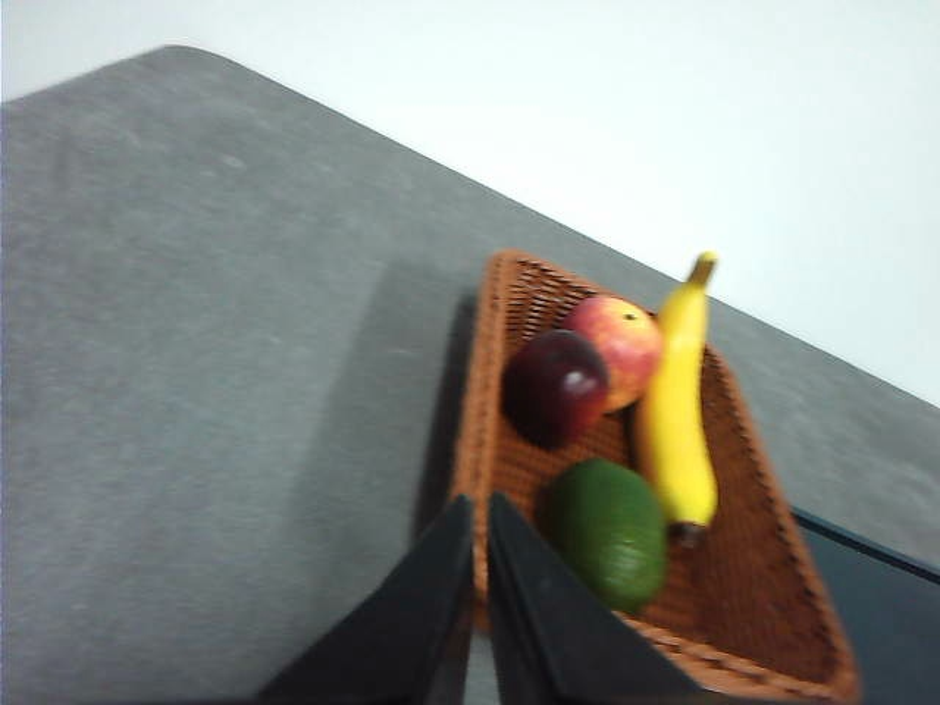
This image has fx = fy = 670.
**Question:** Determine if the end effector, advanced 9 cm along its pointing direction, would still be short of the brown wicker basket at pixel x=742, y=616. Answer yes or no.
**Answer:** yes

**Question:** Is the brown wicker basket to the gripper's left or to its right?
**Answer:** right

**Question:** In the wrist camera image, does the gripper need to move up or down to point straight at the brown wicker basket?
**Answer:** down

**Question:** Quick check: fingertips to the banana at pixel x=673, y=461, along the approach axis, how far, in centimetres?
**Answer:** 23.6 cm

**Question:** how far sideways is the banana from the tool tip
[centimetres]
**Answer:** right 11.1 cm

